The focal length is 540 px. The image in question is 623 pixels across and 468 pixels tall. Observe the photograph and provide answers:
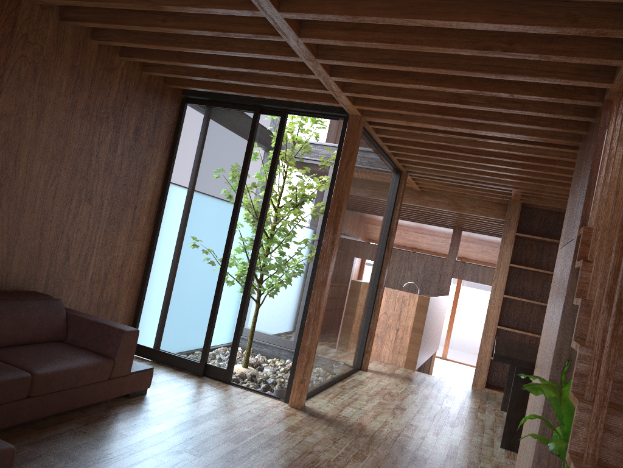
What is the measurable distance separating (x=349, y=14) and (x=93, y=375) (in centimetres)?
243

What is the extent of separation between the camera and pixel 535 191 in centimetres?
569

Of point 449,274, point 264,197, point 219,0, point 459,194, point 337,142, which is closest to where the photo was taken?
point 219,0

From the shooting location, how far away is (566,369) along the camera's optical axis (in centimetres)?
278

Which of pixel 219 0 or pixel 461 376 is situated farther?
pixel 461 376

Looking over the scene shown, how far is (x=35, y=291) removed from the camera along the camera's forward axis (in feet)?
11.7

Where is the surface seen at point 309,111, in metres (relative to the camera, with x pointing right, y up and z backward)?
(-0.09, 1.01, -4.36)

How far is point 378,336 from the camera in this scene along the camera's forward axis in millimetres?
6922

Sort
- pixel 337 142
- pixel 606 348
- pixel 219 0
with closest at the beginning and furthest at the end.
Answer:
pixel 606 348
pixel 219 0
pixel 337 142

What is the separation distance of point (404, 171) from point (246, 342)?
2786mm

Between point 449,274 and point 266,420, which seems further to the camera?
point 449,274

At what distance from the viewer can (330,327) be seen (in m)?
4.74

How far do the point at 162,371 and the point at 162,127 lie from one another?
79.4 inches

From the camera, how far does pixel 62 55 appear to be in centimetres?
349

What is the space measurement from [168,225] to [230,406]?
66.7 inches

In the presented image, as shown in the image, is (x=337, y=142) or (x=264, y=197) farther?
(x=337, y=142)

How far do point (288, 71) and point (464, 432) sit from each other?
10.3 feet

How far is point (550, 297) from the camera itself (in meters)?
3.60

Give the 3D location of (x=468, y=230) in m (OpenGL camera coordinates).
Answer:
(2.51, 0.11, -9.11)

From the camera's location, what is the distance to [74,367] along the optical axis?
9.85ft

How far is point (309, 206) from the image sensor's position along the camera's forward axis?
650cm

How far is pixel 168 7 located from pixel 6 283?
6.55 ft

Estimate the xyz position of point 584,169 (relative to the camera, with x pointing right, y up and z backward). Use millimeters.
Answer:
(1524, 388, -3113)
